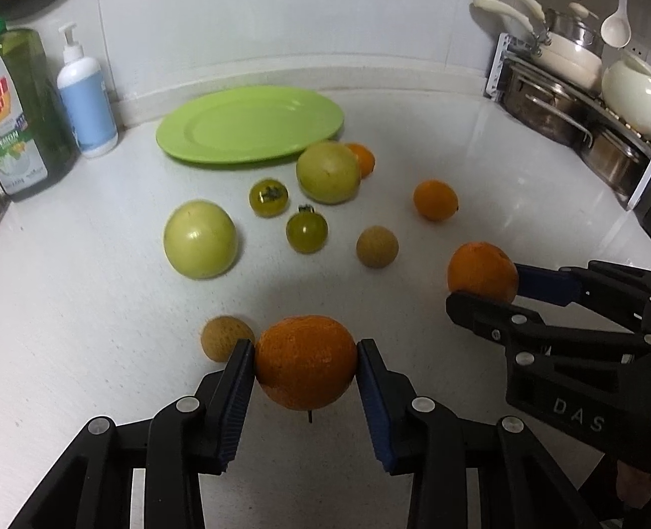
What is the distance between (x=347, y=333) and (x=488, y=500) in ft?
0.25

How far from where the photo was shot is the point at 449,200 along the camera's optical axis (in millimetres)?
234

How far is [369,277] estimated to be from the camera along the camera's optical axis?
0.21m

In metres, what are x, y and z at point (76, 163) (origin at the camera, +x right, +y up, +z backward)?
(-0.331, 0.138, -0.297)

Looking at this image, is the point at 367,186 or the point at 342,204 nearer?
the point at 342,204

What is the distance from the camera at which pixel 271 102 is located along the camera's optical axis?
379 millimetres

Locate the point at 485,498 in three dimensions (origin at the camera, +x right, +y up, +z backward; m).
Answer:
(0.041, -0.057, -0.052)

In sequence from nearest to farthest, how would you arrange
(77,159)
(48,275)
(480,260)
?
(480,260) → (48,275) → (77,159)

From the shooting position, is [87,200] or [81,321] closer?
[81,321]

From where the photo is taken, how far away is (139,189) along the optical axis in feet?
0.85

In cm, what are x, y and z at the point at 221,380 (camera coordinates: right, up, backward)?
(-3.1, -3.5, -8.6)

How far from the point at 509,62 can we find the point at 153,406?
76.8 cm

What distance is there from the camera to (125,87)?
1.061 feet

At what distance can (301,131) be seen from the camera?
324 millimetres

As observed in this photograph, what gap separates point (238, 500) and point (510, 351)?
139 millimetres

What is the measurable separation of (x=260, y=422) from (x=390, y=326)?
9.5 centimetres

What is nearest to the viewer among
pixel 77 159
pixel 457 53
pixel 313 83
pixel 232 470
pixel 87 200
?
pixel 232 470

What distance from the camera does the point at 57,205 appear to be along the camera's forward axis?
0.24 meters

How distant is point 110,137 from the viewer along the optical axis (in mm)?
302

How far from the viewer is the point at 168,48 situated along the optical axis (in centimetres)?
31.3

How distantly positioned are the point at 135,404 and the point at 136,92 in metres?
0.42

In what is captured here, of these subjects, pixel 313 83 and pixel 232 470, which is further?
pixel 313 83

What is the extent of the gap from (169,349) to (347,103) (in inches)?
15.98
